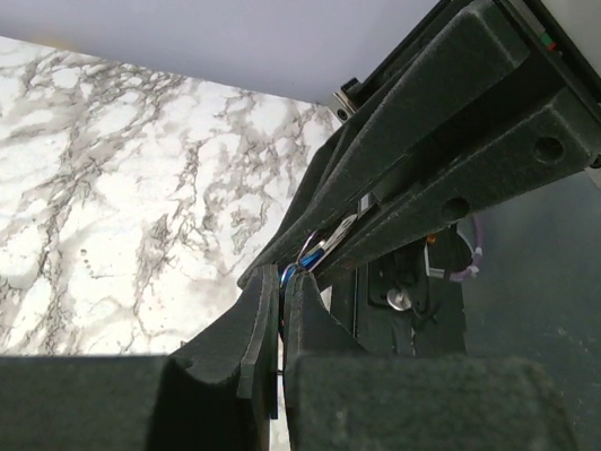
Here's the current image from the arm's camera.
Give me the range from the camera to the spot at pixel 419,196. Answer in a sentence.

The spot at pixel 419,196 is at a depth of 14.5 centimeters.

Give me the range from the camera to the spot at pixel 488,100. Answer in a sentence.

The spot at pixel 488,100 is at a depth of 13.8 centimeters.

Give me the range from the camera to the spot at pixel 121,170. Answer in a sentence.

The spot at pixel 121,170 is at a depth of 56.5 centimeters.

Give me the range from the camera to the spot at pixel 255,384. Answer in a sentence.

The spot at pixel 255,384 is at a depth of 7.1 centimeters.

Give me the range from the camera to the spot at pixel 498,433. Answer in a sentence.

The spot at pixel 498,433 is at a depth of 3.0 centimeters.

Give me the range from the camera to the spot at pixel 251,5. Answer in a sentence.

The spot at pixel 251,5 is at a depth of 65.9 centimeters.

